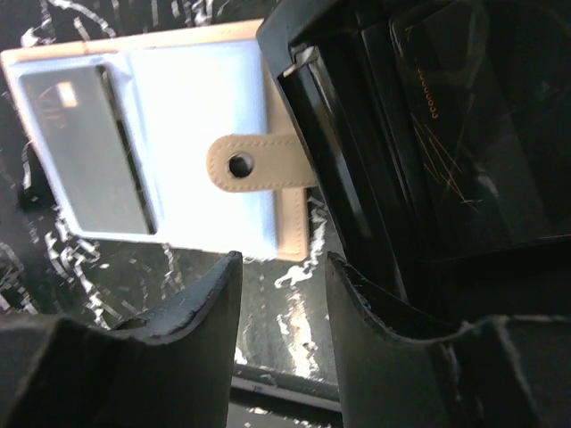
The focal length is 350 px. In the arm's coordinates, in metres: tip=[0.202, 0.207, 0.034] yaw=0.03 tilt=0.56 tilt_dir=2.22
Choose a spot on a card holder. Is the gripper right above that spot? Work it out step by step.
Card holder: at (278, 231)
Going straight down, the gripper lands at: (300, 240)
Offset right in the image ≈ -0.012 m
Offset up in the image ≈ 0.003 m
Image right, in the arm's axes = (cos(yaw), sin(yaw)) = (cos(0.03), sin(0.03)) = (1.000, 0.030)
Image up, in the arm's axes = (-sin(yaw), cos(yaw)) = (-0.030, 1.000)
Move = offset right × image right + offset up × image up = -0.012 × (1.000, 0.030) + 0.003 × (-0.030, 1.000) = (-0.012, 0.003) m
Target = tip + move = (0.202, 0.207) + (-0.012, 0.003) = (0.190, 0.210) m
Distance to move = √((-0.012)² + 0.003²) = 0.012 m
Lined up (within 0.02 m)? 0.012 < 0.02, so yes
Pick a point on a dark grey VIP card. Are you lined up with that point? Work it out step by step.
Dark grey VIP card: at (90, 153)
Going straight down, the gripper lands at: (300, 240)
Offset right in the image ≈ -0.107 m
Offset up in the image ≈ 0.038 m
Image right, in the arm's axes = (cos(yaw), sin(yaw)) = (cos(0.03), sin(0.03)) = (1.000, 0.030)
Image up, in the arm's axes = (-sin(yaw), cos(yaw)) = (-0.030, 1.000)
Move = offset right × image right + offset up × image up = -0.107 × (1.000, 0.030) + 0.038 × (-0.030, 1.000) = (-0.108, 0.035) m
Target = tip + move = (0.202, 0.207) + (-0.108, 0.035) = (0.094, 0.242) m
Distance to move = √((-0.108)² + 0.035²) = 0.114 m
Lined up (within 0.02 m)? 0.114 ≥ 0.02, so no
